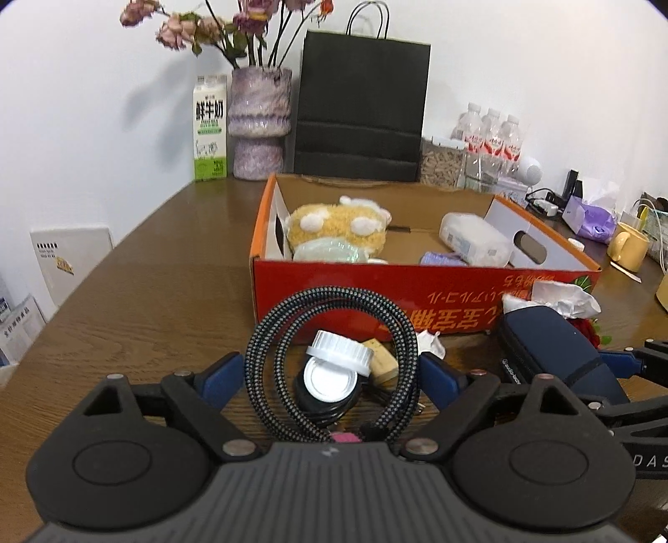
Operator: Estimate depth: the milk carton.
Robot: ~57.0cm
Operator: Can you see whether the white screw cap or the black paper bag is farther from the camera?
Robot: the black paper bag
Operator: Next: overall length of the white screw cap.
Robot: ~3.6cm
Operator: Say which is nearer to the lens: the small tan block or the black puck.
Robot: the black puck
